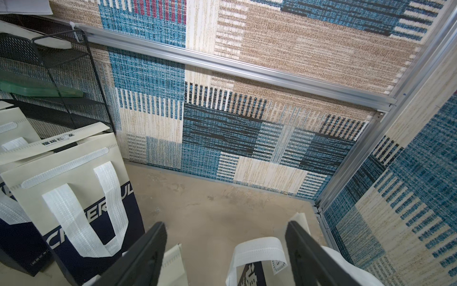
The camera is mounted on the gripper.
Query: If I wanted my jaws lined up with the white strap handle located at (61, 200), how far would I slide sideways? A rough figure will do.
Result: It comes to 22 cm to the left.
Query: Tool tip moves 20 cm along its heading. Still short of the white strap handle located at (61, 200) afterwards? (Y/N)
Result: N.
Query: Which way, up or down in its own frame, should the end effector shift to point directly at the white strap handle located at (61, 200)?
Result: Go down.
